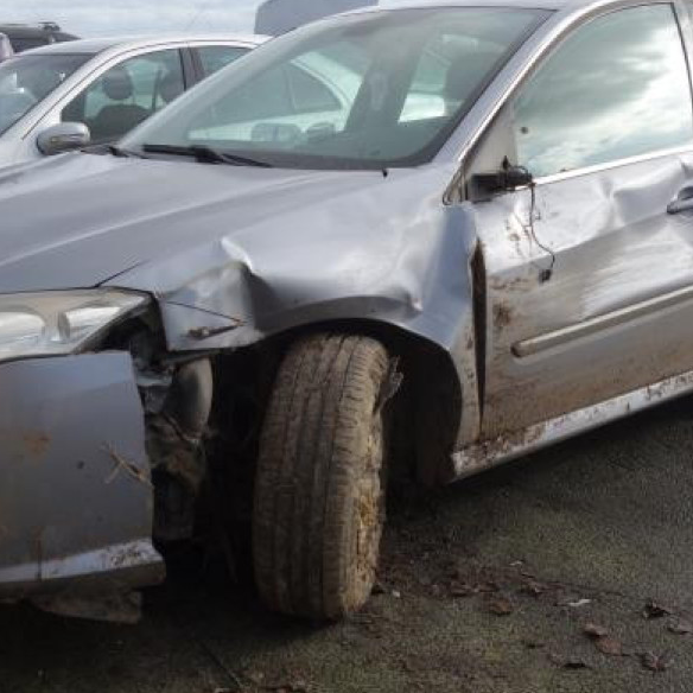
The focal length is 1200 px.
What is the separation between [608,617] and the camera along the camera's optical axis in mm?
3103

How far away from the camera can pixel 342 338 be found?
2.95 metres

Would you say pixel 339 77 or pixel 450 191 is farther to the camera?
pixel 339 77

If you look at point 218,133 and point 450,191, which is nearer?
point 450,191

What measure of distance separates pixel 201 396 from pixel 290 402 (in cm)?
22

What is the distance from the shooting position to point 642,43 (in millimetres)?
3930

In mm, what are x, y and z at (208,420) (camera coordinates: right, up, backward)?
(-334, -179, -2878)

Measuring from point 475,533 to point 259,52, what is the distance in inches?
75.2

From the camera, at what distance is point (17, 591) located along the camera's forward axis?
2546 mm

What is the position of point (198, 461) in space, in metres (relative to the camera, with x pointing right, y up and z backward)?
(-0.35, -0.27, -2.80)

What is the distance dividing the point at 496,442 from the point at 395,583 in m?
0.48

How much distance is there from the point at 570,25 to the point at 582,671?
6.33ft

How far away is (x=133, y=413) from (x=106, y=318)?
8.4 inches

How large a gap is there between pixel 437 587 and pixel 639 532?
2.49 feet

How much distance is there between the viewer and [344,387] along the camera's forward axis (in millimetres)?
2840

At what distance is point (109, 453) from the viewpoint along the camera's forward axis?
99.8 inches

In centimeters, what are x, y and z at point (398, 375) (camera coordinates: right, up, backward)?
(13, -7, -306)

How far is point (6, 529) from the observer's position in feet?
8.21

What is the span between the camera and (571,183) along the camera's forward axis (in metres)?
3.45

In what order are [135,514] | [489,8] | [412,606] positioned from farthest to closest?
[489,8] → [412,606] → [135,514]

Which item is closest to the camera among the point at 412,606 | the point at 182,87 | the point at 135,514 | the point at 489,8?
the point at 135,514

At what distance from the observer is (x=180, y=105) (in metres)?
4.16

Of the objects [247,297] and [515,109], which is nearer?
[247,297]
